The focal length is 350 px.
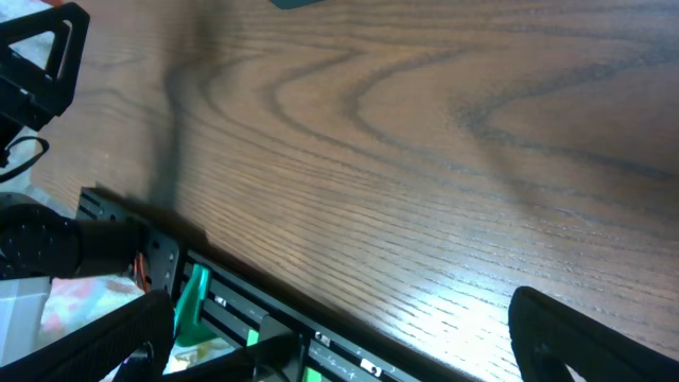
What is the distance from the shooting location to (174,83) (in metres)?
0.433

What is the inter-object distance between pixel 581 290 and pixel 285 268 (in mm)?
210

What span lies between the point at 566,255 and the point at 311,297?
181 millimetres

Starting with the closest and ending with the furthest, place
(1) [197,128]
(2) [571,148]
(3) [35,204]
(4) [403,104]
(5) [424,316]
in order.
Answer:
1. (2) [571,148]
2. (5) [424,316]
3. (4) [403,104]
4. (3) [35,204]
5. (1) [197,128]

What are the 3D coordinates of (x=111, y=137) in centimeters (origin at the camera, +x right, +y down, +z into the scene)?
(-34.4, -8.0, 52.4)

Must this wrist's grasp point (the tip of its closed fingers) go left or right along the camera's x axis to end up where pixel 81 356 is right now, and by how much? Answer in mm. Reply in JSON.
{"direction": "left", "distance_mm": 48}

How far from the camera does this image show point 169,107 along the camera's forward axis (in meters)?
0.434

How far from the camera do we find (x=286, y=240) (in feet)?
0.983

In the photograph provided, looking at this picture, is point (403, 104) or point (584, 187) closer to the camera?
point (584, 187)

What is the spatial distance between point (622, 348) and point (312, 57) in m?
0.289

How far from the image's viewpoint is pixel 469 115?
0.220 metres

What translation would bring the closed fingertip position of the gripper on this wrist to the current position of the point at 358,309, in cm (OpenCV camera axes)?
(1.6, 5.4, 15.9)

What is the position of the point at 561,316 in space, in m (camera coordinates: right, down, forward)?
(0.049, 0.028, 0.074)

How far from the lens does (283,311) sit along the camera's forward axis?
0.882ft

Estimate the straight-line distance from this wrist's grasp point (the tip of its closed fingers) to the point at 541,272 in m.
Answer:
0.149

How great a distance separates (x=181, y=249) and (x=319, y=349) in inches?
7.23

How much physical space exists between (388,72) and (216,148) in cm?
20.6

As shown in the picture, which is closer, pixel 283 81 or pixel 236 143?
pixel 283 81

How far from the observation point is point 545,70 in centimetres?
19.7

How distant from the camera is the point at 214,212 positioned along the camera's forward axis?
1.184 ft

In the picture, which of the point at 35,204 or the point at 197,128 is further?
the point at 197,128

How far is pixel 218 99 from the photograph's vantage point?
0.376 meters

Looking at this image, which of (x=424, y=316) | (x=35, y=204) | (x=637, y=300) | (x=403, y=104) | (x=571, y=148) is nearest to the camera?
(x=637, y=300)

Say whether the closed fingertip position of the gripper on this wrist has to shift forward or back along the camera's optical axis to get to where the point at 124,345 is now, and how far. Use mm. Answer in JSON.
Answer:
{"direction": "back", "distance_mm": 18}

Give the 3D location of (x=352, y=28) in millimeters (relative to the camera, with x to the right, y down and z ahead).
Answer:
(13, -131, 279)

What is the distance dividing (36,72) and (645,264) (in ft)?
1.315

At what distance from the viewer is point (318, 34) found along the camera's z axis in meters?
0.300
